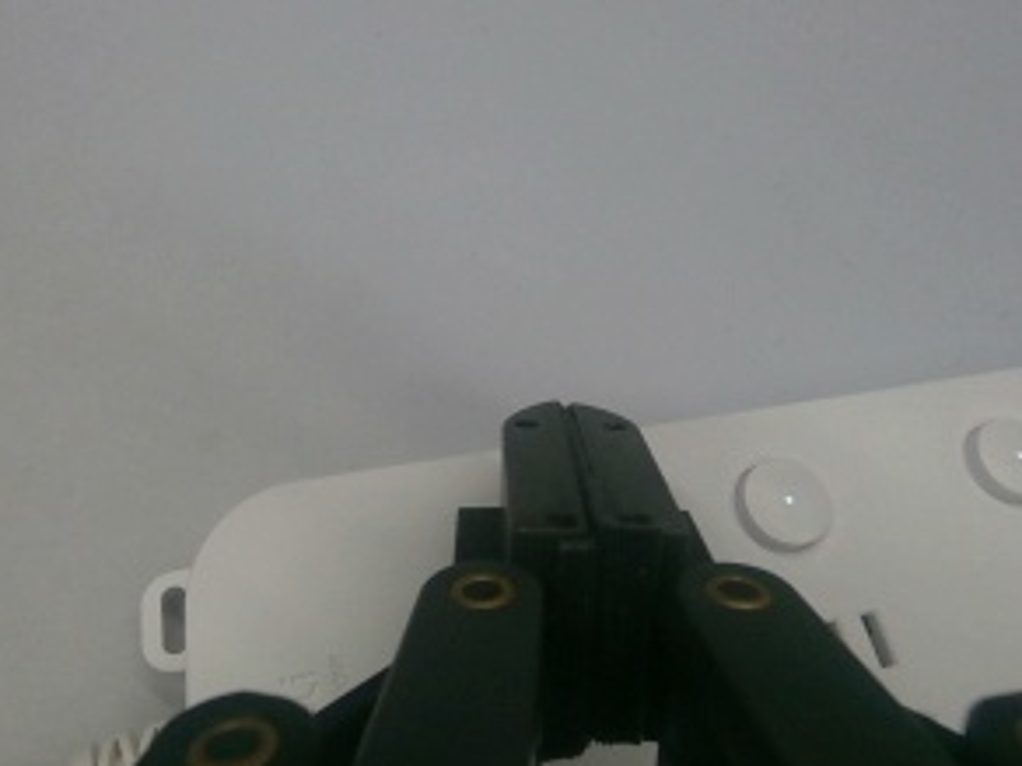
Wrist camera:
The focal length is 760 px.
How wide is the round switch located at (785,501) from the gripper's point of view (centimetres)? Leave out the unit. 1.5
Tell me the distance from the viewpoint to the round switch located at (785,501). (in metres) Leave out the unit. 0.121
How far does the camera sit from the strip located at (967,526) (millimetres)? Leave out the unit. 123
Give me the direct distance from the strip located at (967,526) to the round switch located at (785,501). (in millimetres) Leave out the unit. 31
